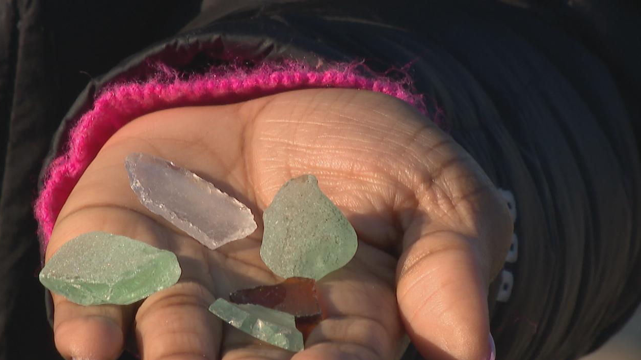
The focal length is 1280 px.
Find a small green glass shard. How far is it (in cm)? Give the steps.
Pixel: (108, 270)
Endpoints: (42, 271), (179, 268)
Size in the image = sqrt((179 - 42)^2 + (271 - 268)^2) = 137 px
Actual size: about 2.6 cm
Depth = focal length * actual size / size in the image = 1280 * 2.6 / 137 = 24.3 cm
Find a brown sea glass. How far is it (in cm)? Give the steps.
Pixel: (286, 300)
Endpoints: (232, 292), (320, 309)
Size in the image = sqrt((320 - 232)^2 + (309 - 292)^2) = 90 px
Actual size: about 1.7 cm
Depth = focal length * actual size / size in the image = 1280 * 1.7 / 90 = 24.2 cm
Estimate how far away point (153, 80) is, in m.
0.27
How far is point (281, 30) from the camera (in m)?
0.26
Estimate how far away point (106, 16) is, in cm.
27.9
